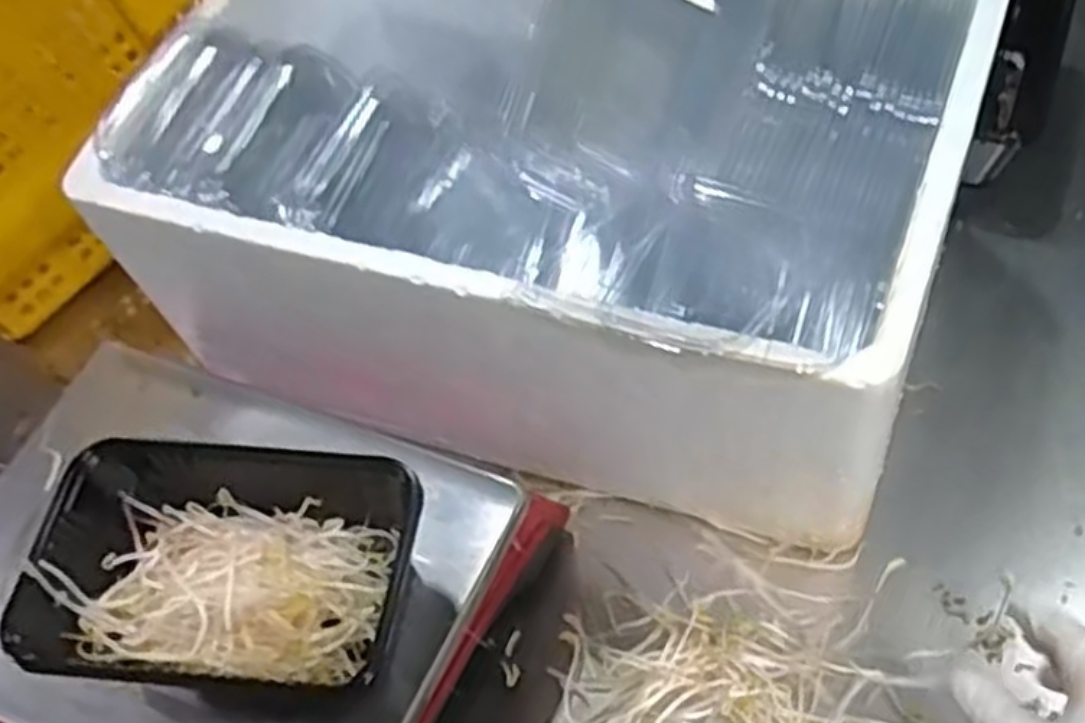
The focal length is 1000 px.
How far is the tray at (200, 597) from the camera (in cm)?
50.9
